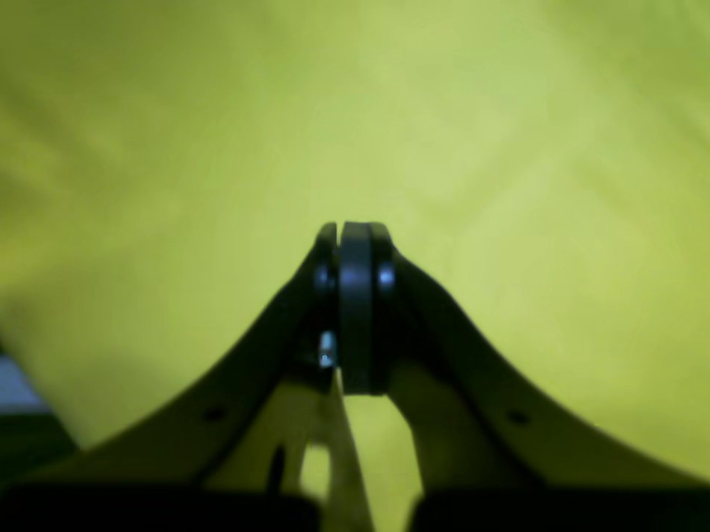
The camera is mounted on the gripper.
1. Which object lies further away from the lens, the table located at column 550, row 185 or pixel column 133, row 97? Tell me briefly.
The table located at column 550, row 185.
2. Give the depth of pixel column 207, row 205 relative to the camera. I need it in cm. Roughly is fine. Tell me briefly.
Maybe 20 centimeters.
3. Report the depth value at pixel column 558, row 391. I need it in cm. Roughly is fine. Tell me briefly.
I'd estimate 21 centimeters.
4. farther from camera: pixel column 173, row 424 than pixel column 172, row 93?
no
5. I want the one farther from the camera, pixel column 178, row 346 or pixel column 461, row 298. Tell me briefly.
It would be pixel column 461, row 298.
